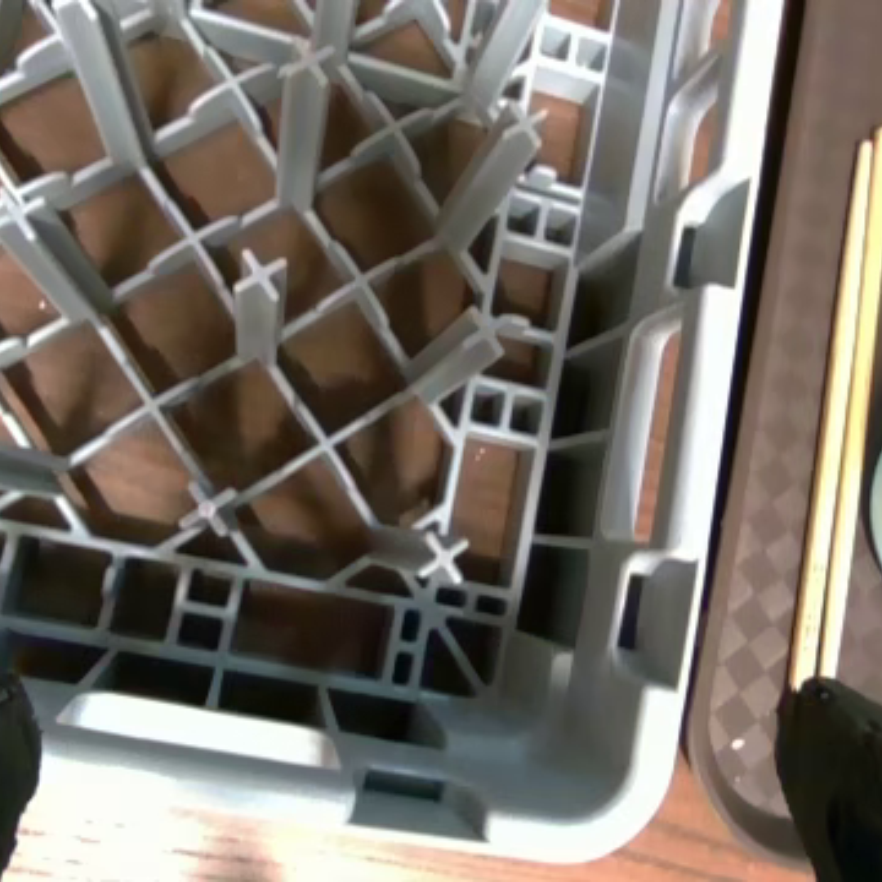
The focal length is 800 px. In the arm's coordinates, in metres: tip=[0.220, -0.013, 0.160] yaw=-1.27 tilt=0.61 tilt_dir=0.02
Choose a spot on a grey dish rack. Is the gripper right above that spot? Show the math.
Grey dish rack: at (478, 733)
Going straight down, the gripper lands at: (298, 610)
Offset right in the image ≈ 0.047 m
Offset up in the image ≈ -0.031 m
Image right, in the arm's axes = (cos(yaw), sin(yaw)) = (cos(-1.27), sin(-1.27)) = (0.296, -0.955)
Image up, in the arm's axes = (-sin(yaw), cos(yaw)) = (0.955, 0.296)
Move = offset right * image right + offset up * image up = 0.047 * (0.296, -0.955) + (-0.031) * (0.955, 0.296) = (-0.016, -0.054) m
New position = tip + move = (0.220, -0.013) + (-0.016, -0.054) = (0.204, -0.067) m
Length of the move = sqrt((-0.016)^2 + (-0.054)^2) = 0.056 m
Lined up (within 0.02 m)? 0.056 >= 0.02, so no
